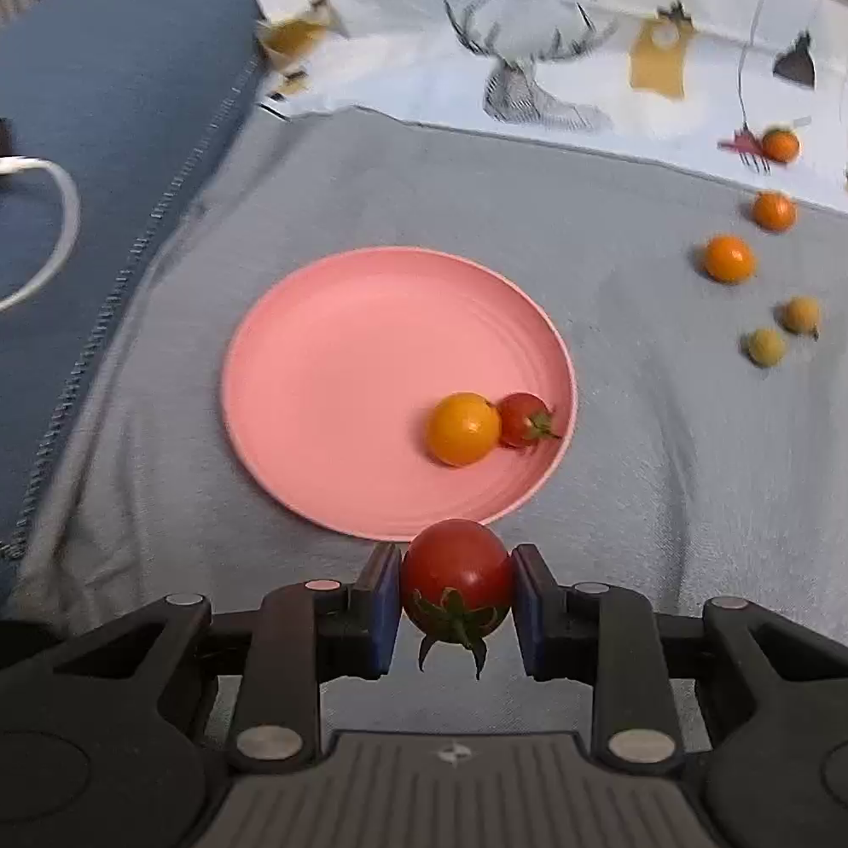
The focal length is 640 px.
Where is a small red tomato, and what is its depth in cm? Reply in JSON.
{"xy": [525, 421], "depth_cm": 33.9}
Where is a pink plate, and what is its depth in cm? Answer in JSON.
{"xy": [340, 363], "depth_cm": 37.2}
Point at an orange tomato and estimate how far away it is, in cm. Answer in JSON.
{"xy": [464, 421], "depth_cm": 32.8}
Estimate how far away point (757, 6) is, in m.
0.529
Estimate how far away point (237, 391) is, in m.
0.338
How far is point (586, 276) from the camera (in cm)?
44.4
